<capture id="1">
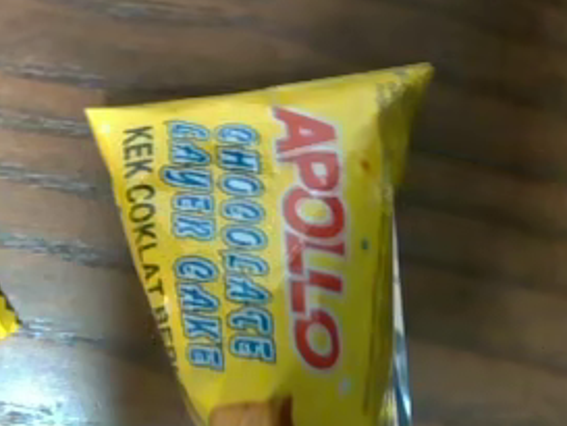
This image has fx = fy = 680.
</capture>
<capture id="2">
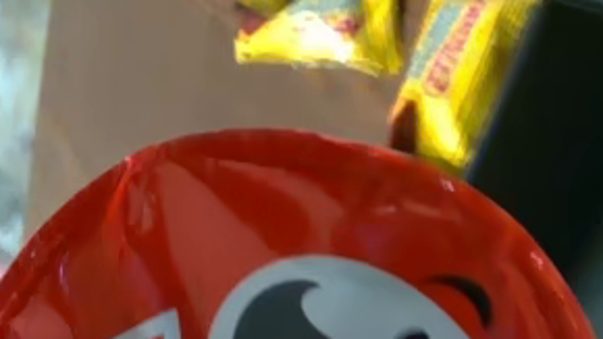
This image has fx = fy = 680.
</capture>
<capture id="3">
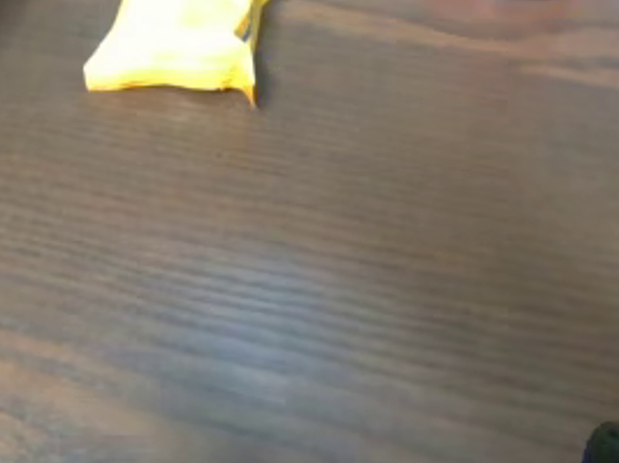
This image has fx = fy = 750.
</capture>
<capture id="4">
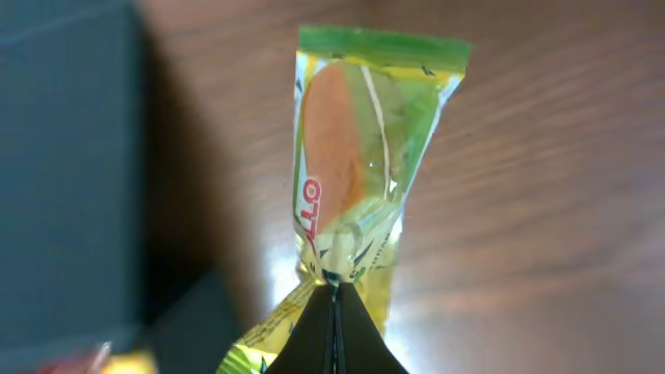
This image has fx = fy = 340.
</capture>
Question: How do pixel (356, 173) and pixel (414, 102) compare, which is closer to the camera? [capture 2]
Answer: Pixel (356, 173).

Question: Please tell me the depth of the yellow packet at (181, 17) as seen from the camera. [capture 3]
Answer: 10.5 inches.

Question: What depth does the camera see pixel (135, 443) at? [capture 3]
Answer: 7.9 inches.

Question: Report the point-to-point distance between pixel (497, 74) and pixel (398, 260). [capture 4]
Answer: 4.8 inches.

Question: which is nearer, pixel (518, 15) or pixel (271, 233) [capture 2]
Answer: Pixel (271, 233).

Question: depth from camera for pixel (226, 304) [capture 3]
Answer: 9.0 inches.

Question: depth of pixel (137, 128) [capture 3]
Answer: 10.3 inches.

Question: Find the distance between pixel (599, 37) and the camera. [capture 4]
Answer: 7.1 inches.

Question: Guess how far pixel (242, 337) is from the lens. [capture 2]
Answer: 2.6 inches.

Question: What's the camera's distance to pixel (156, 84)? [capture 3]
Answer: 10.8 inches.

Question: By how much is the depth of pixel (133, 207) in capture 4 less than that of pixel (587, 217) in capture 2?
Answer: 2.9 inches.

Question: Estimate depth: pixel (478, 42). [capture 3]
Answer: 12.3 inches.

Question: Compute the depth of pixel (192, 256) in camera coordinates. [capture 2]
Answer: 2.8 inches.

